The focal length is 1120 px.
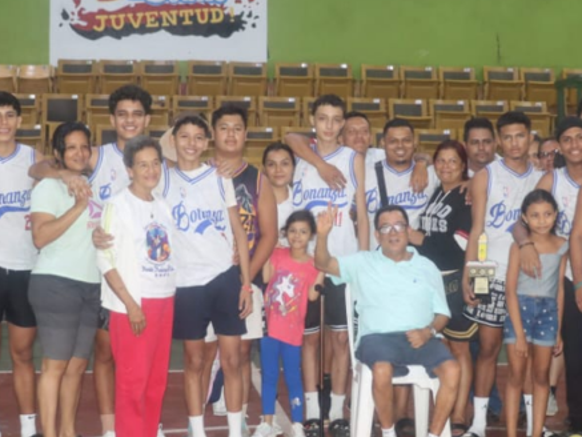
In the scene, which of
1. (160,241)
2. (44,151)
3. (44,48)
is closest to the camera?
(160,241)

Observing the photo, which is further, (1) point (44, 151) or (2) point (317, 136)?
(1) point (44, 151)

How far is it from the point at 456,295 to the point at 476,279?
0.36 meters

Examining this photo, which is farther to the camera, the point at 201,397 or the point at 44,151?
the point at 44,151

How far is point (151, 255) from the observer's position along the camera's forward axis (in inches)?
229

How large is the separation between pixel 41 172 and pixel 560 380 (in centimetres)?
430

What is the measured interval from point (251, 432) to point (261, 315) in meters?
0.71

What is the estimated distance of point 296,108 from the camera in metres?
16.0

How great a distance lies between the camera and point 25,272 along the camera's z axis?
617cm

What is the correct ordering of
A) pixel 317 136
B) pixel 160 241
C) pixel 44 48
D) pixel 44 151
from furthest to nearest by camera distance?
pixel 44 48
pixel 44 151
pixel 317 136
pixel 160 241

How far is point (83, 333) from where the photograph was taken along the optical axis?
20.0 ft

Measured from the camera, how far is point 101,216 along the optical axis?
6.06 metres

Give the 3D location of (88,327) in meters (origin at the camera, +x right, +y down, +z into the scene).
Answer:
(-1.08, 0.58, 6.10)

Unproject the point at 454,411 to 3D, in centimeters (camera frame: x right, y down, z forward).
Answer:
(96, 112, 654)

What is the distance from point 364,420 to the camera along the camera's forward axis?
6.09 meters

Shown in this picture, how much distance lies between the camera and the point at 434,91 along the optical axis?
17027 mm

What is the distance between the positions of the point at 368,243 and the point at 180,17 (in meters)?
11.3

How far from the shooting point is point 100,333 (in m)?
6.28

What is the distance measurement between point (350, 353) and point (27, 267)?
199 cm

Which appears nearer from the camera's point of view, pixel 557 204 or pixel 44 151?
pixel 557 204

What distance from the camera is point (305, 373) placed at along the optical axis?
269 inches

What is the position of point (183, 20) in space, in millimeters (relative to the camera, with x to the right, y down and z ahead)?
(-1667, -3068, 17437)

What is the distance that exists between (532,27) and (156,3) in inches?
240
